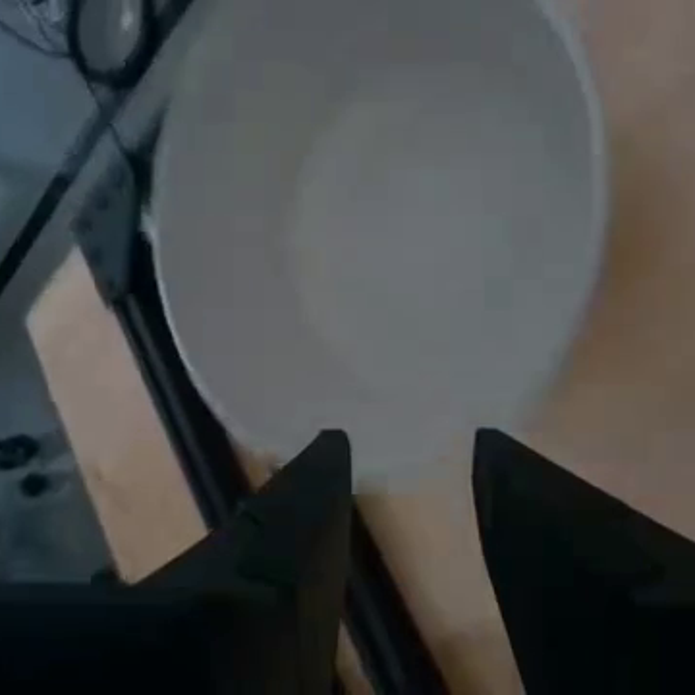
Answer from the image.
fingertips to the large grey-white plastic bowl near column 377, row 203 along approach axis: 16.9 centimetres
